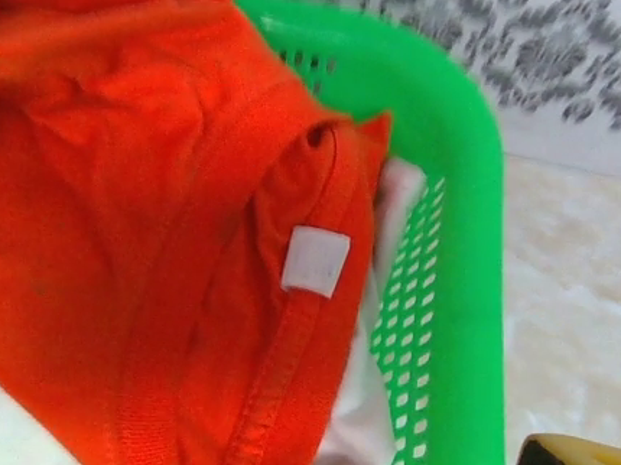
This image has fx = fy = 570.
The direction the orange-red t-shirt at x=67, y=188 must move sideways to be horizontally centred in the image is right.
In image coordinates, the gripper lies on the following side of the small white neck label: left.
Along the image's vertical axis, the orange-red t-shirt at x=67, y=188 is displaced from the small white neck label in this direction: up.
